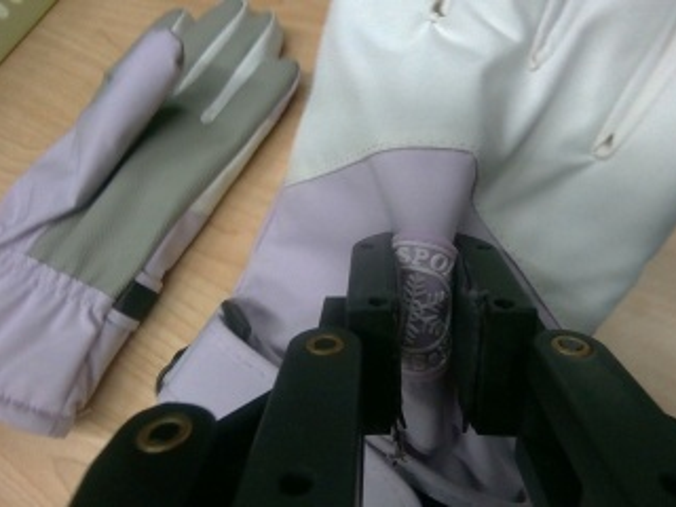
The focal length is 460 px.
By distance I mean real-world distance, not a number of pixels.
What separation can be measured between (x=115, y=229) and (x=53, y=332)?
0.052 meters

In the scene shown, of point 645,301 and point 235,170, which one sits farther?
point 235,170

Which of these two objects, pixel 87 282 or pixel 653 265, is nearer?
pixel 653 265

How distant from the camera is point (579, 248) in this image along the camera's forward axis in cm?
14.3

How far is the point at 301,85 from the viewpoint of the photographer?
273 mm

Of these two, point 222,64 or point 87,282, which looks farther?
point 222,64

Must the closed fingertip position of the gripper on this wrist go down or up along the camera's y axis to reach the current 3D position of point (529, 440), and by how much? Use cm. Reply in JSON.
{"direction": "down", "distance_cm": 2.5}

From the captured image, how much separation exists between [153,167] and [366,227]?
0.465 feet

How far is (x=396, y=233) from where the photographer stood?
11.8 centimetres

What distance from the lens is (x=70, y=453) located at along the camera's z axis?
217 mm

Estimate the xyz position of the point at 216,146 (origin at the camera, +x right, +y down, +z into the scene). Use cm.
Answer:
(-6.1, -5.4, 23.8)

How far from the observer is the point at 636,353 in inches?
6.89

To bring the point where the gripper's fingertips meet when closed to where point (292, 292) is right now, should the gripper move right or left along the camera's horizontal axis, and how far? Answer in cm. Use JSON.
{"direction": "left", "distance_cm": 3.3}

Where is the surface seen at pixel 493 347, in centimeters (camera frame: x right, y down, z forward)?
(2.6, 1.6, 7.4)

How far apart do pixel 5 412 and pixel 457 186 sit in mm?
199

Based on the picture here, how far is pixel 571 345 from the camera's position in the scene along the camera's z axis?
0.228 feet

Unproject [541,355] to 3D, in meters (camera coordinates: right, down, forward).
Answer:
(0.031, 0.015, 0.067)

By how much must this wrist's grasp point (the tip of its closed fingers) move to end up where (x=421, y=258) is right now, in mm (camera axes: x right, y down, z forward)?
(0, -5, -12)

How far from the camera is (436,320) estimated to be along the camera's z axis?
0.309 ft

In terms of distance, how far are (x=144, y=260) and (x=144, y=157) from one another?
55 millimetres

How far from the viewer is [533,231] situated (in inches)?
5.73

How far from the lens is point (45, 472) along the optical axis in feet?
0.711

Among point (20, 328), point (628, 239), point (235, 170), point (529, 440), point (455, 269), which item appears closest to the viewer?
point (529, 440)

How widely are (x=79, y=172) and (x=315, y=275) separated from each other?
0.147m

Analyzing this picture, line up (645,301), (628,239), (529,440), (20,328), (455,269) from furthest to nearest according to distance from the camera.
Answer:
1. (20,328)
2. (645,301)
3. (628,239)
4. (455,269)
5. (529,440)

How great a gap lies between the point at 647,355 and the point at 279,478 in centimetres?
18.2

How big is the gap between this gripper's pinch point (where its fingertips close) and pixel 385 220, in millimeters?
26
